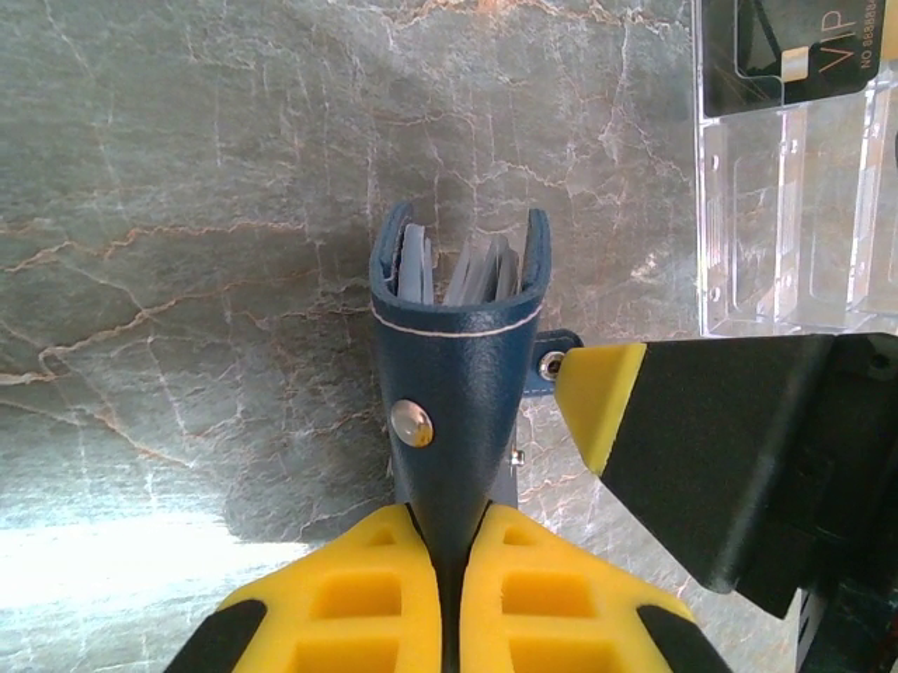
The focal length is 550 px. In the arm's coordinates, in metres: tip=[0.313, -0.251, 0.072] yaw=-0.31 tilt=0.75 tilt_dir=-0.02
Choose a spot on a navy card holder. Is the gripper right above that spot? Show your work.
Navy card holder: at (456, 351)
Where the gripper would land: (291, 434)
Offset right in the picture ≈ -0.013 m (measured parallel to the ground, though from here the point appears right of the landing spot)
Offset up in the picture ≈ 0.039 m
Picture right, in the arm's axes = (cos(yaw), sin(yaw)) = (cos(-0.31), sin(-0.31)) = (0.952, -0.305)
Picture up, in the arm's axes = (-sin(yaw), cos(yaw)) = (0.305, 0.952)
Move = offset right × picture right + offset up × picture up = -0.013 × (0.952, -0.305) + 0.039 × (0.305, 0.952) = (0.000, 0.041) m
Target = tip + move = (0.313, -0.251) + (0.000, 0.041) = (0.313, -0.210) m
Length of the move = √(0.000² + 0.041²) = 0.041 m
Lined up (within 0.02 m)? 0.041 ≥ 0.02, so no
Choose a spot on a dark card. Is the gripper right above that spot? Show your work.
Dark card: at (779, 56)
Where the gripper would land: (291, 434)
Offset right in the picture ≈ 0.190 m
Offset up in the picture ≈ 0.105 m
Picture right, in the arm's axes = (cos(yaw), sin(yaw)) = (cos(-0.31), sin(-0.31)) = (0.952, -0.305)
Picture up, in the arm's axes = (-sin(yaw), cos(yaw)) = (0.305, 0.952)
Move = offset right × picture right + offset up × picture up = 0.190 × (0.952, -0.305) + 0.105 × (0.305, 0.952) = (0.213, 0.042) m
Target = tip + move = (0.313, -0.251) + (0.213, 0.042) = (0.526, -0.209) m
Length of the move = √(0.213² + 0.042²) = 0.217 m
Lined up (within 0.02 m)? 0.217 ≥ 0.02, so no
